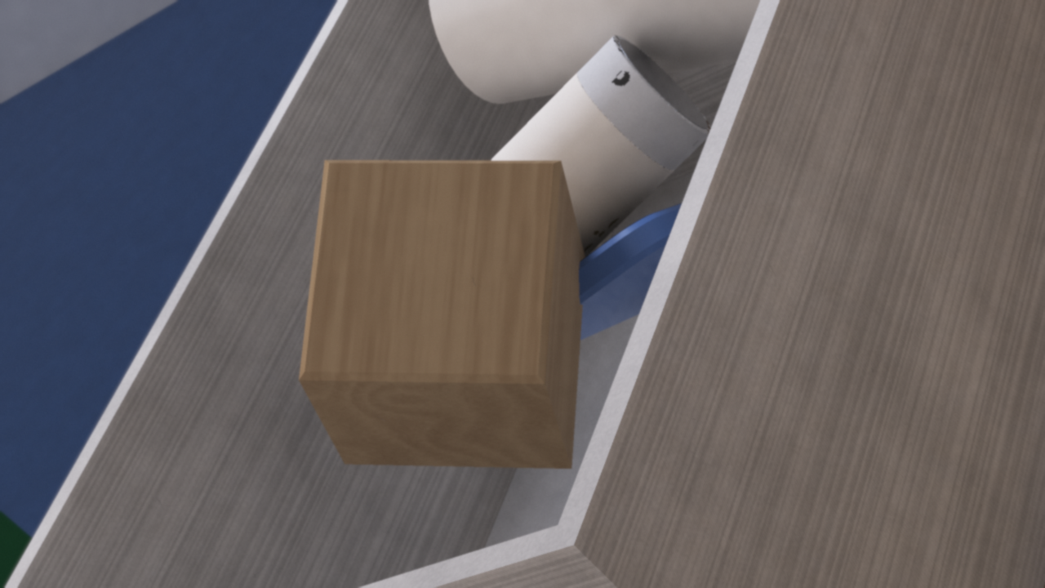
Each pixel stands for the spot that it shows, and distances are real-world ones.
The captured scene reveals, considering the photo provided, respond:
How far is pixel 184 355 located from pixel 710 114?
19.7 centimetres

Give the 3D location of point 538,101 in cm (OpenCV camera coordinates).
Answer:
(0.5, -5.9, 75.7)

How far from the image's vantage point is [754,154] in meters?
0.487

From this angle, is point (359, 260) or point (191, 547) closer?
point (359, 260)

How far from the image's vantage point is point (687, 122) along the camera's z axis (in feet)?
1.875

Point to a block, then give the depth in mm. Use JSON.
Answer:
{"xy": [445, 313], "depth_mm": 520}

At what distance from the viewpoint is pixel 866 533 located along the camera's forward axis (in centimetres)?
47.6

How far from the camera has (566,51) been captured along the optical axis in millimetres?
605

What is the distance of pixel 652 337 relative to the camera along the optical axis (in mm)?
445

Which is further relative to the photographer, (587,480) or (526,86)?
(526,86)

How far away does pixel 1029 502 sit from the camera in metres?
0.524

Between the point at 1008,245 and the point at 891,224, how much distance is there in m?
0.046

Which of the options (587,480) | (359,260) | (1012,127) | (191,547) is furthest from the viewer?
(191,547)

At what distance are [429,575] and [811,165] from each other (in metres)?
0.124

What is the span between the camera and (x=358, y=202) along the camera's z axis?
534mm

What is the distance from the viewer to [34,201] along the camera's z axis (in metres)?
4.497

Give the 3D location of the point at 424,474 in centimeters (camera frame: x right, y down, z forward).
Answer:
(-2.7, 4.9, 67.4)

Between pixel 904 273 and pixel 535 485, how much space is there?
0.198 metres
